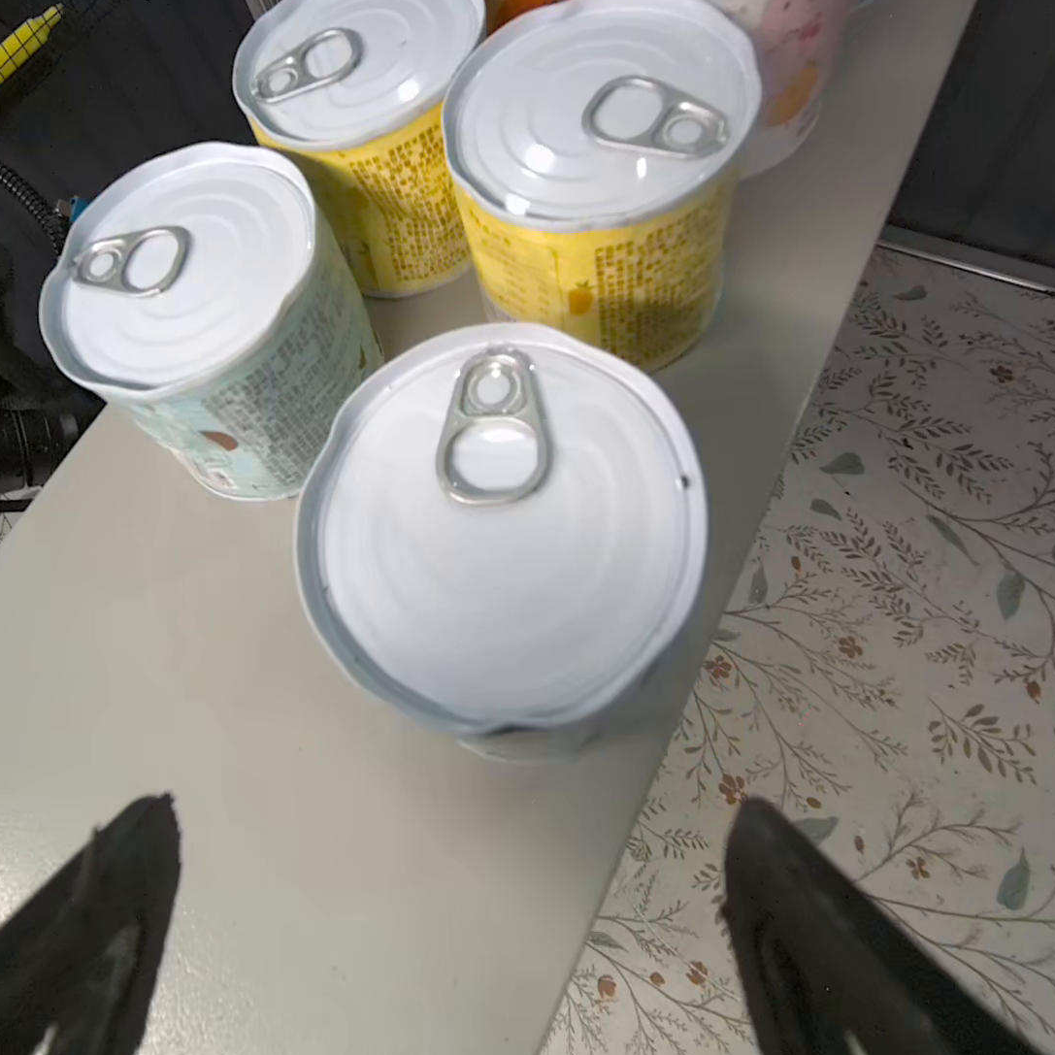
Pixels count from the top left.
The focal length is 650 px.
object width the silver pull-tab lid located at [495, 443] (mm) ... 20
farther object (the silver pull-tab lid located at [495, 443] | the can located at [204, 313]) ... can
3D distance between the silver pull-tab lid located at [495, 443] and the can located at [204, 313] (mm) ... 80
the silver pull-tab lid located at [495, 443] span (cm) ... 3
